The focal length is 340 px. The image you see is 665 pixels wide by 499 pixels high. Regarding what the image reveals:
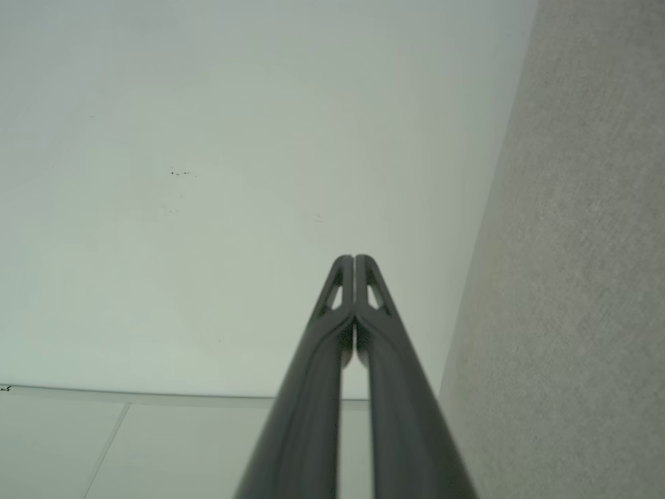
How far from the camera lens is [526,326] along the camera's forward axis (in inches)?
10.57

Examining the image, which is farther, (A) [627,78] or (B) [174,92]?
(B) [174,92]

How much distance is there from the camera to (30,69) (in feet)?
1.562

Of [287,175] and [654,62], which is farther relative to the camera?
[287,175]

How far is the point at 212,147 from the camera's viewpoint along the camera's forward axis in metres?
0.511

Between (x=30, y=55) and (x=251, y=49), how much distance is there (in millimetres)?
315

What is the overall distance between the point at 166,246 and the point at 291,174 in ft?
0.862

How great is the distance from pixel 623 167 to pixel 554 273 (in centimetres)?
8.7

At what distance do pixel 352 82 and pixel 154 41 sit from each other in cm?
26.7

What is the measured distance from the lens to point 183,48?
17.76 inches

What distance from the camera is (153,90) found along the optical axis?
0.478 metres

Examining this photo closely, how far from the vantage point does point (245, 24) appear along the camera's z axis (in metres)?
0.431

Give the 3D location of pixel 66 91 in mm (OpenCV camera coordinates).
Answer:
(-381, -226, 488)

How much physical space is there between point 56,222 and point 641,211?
764 millimetres

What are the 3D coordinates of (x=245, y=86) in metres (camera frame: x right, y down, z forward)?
(-0.119, -0.223, 0.467)

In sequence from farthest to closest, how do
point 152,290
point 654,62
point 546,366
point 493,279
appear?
1. point 152,290
2. point 493,279
3. point 546,366
4. point 654,62

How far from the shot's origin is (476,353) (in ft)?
1.255

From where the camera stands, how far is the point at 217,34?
439mm

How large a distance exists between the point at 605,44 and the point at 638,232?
112 mm

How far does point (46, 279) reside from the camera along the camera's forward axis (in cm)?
65.0

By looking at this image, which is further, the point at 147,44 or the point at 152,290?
the point at 152,290

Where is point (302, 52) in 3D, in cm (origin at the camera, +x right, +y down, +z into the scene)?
(-3.9, -25.9, 44.2)

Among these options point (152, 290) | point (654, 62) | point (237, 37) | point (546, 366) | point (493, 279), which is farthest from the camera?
point (152, 290)
